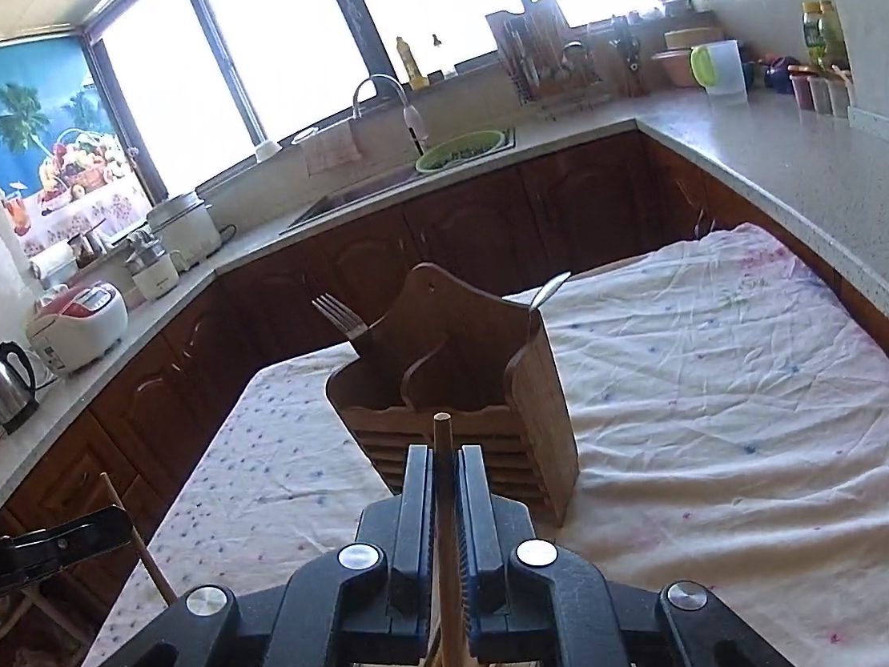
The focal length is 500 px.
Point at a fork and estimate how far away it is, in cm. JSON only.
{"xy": [340, 315], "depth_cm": 38.1}
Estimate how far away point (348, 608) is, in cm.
7.0
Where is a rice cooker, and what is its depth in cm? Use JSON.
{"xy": [74, 326], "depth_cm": 109.6}
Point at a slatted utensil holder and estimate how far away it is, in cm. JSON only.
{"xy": [452, 347], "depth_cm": 34.3}
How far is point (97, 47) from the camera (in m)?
1.808
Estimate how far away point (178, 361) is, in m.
1.343
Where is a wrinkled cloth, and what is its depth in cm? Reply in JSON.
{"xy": [758, 456], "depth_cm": 29.6}
